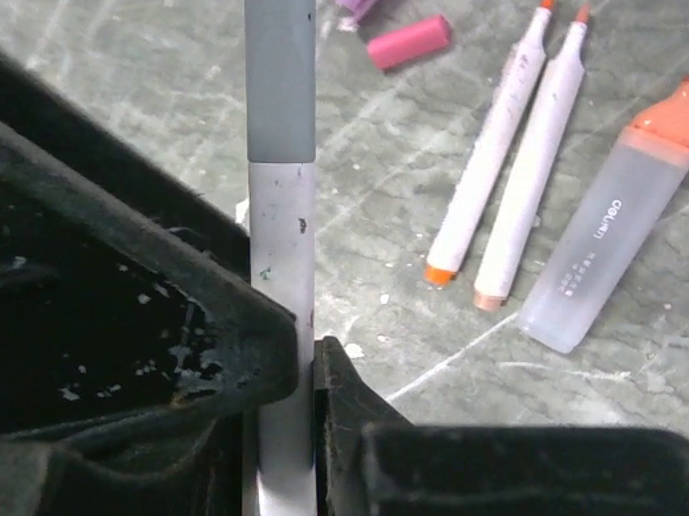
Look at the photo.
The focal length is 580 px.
**Question:** Is the spot at (169, 179) set back farther from the camera than the spot at (506, 328)? Write 1 for yes and 0 for no.
**Answer:** 0

**Question:** Give me the range from the camera to the spot at (307, 435). Roughly is fine.
**Answer:** I'd say 12 centimeters.

**Question:** So how far is the spot at (307, 435) from the spot at (169, 179)? Roughly is fine.
**Answer:** It's about 6 centimeters.

**Question:** Answer this for the image: the spot at (685, 228) closer to the camera than the spot at (271, 360)? Write 1 for yes and 0 for no.
**Answer:** 0

**Question:** Looking at this photo, what's the depth of the spot at (582, 135)? Roughly is fine.
**Answer:** Somewhere near 21 centimeters.

**Question:** Camera-to-spot at (663, 146) range? Roughly is fine.
**Answer:** Close to 19 centimeters.

